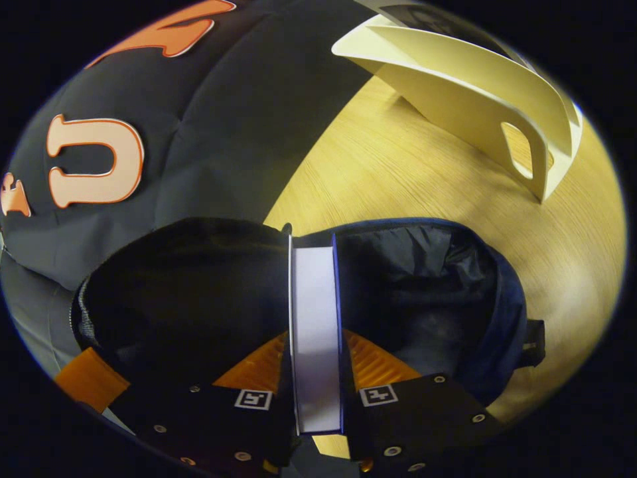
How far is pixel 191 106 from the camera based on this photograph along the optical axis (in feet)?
0.809

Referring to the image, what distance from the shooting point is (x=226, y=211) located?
51.1 cm

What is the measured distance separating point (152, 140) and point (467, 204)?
51.4 centimetres

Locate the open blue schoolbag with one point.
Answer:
(444, 285)

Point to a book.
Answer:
(315,318)

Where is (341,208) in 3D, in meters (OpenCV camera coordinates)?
(0.040, -0.059, 0.361)

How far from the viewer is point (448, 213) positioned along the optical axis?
21.6 centimetres

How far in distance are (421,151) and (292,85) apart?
29.9cm

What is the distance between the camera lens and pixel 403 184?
0.889ft

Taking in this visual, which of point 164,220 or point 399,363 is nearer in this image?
point 399,363

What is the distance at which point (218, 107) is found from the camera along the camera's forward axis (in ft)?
0.918

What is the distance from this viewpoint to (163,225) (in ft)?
1.439

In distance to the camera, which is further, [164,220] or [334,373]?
[164,220]

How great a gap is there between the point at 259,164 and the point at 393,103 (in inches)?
12.55

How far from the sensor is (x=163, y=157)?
30.9cm

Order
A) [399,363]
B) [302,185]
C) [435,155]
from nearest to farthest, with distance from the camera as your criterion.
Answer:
[399,363]
[435,155]
[302,185]

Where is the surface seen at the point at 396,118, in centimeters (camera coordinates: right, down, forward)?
(13.5, -23.1, 28.8)

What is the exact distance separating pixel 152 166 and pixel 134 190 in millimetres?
88

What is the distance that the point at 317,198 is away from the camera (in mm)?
419
